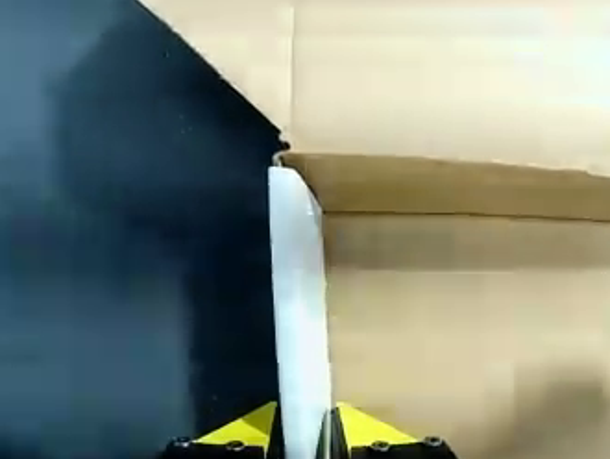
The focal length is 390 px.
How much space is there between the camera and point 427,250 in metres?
0.119

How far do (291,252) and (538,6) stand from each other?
6.75 inches

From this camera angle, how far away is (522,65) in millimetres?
133

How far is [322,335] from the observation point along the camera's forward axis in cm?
10.8

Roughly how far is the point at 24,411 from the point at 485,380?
16.3 centimetres

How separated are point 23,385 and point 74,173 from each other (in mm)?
79

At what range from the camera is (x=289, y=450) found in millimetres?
90

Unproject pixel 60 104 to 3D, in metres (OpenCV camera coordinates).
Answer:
(-0.096, -0.052, 0.127)

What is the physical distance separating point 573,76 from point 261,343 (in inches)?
6.64

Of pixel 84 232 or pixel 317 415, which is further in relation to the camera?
pixel 84 232

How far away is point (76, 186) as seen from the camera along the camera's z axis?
0.121 meters

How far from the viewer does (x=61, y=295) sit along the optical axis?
11.3cm

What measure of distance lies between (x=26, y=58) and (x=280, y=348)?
168 mm

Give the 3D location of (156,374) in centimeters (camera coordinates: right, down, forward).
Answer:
(-4.7, 4.4, 10.9)

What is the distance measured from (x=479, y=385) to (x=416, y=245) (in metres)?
0.052

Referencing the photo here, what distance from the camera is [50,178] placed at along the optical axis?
121mm

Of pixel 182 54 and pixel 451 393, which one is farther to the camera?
pixel 182 54

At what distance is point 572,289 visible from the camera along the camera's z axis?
0.118 meters

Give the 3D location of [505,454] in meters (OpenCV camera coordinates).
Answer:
(0.070, 0.077, 0.106)

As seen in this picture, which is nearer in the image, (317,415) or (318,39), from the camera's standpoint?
(317,415)

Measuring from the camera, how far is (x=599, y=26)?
14.5 cm
